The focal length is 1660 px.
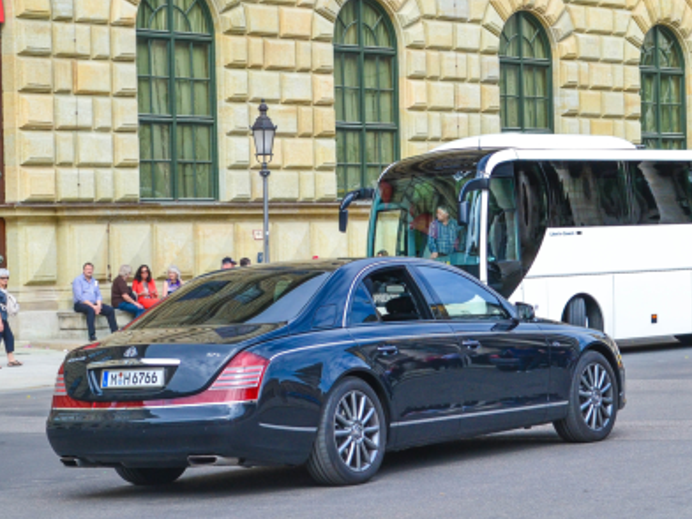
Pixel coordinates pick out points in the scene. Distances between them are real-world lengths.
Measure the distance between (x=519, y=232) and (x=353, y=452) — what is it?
13.5 m

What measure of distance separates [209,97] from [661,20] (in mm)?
12509

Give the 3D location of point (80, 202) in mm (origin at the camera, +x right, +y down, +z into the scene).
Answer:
(-4506, -973, 28381)

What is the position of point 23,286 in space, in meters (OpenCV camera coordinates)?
(-5.37, 0.46, 27.93)

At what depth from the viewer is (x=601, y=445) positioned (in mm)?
12704

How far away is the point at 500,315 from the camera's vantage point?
40.3 ft

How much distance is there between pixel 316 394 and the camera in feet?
34.5

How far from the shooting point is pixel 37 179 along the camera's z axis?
27996 mm

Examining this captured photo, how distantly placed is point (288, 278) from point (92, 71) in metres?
18.0

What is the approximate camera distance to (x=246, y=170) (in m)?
30.8

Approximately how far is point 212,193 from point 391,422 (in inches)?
780

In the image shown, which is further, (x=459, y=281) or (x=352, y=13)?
(x=352, y=13)

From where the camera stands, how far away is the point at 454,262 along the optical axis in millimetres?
23853

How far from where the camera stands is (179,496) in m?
10.8

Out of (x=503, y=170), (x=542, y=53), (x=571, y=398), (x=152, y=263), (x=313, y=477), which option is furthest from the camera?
(x=542, y=53)

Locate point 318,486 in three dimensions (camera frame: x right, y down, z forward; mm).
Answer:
(-179, 1485, 10889)

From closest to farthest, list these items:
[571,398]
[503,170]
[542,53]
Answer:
1. [571,398]
2. [503,170]
3. [542,53]

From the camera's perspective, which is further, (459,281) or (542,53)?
(542,53)

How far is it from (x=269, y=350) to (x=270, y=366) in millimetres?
119

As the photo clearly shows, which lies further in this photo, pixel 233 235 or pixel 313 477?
pixel 233 235

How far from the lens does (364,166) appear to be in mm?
32918

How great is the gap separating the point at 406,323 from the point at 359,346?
69cm

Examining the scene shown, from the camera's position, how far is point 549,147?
2478cm
